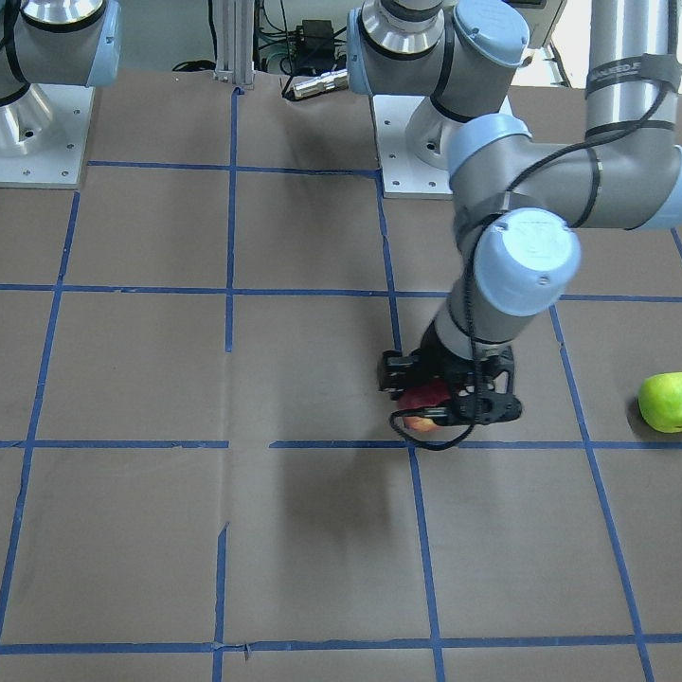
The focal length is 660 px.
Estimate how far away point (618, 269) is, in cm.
102.8
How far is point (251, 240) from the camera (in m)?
1.02
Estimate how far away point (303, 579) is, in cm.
77.3
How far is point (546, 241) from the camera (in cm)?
51.8
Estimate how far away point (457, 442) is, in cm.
86.3
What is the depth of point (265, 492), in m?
0.82
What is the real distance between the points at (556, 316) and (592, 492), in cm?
26.6
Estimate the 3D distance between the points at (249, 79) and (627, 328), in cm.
75.8
